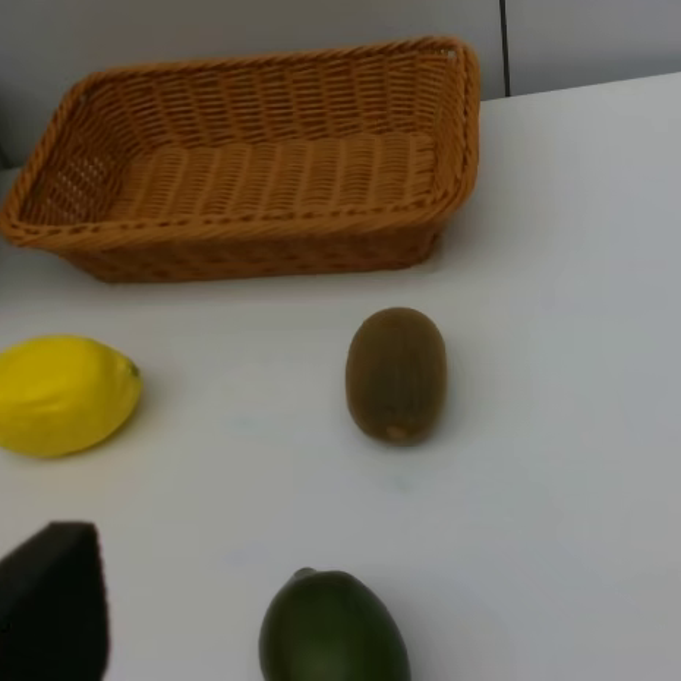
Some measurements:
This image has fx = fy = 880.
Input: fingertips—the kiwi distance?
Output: 12.7 in
